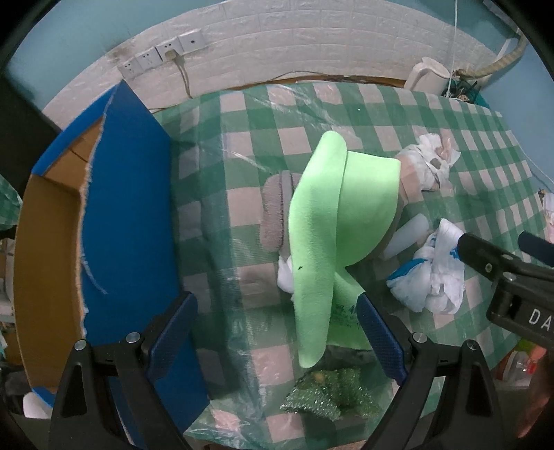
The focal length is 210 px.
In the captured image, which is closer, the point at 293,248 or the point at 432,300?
the point at 293,248

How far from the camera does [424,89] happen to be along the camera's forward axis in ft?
1.583

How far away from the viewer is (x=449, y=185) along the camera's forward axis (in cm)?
19.7

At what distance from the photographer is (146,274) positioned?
5.33 inches

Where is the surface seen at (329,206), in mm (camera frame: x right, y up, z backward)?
(29, 14, -111)

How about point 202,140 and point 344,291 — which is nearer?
point 344,291

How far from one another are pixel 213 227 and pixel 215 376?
5.32 inches

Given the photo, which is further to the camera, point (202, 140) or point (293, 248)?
point (202, 140)

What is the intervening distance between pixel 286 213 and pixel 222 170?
0.322 feet

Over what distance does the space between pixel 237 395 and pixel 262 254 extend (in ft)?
0.425

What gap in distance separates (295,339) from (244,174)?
152 mm

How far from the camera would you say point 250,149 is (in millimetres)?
200

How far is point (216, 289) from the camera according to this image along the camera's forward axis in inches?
6.65

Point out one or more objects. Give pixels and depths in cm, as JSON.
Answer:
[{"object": "grey cloth", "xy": [275, 215], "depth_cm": 12.8}, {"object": "folded light-green foam sheet", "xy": [322, 222], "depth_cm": 11.2}, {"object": "white-and-blue plastic bag", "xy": [433, 277], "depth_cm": 14.1}, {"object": "green glittery scrap", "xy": [329, 395], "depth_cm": 12.9}]

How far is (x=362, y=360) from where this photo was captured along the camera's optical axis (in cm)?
15.5

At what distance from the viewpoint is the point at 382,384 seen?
14.3 centimetres

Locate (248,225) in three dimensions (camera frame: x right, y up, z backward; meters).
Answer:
(-0.023, 0.007, -0.178)

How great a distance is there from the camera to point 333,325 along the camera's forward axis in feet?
0.426
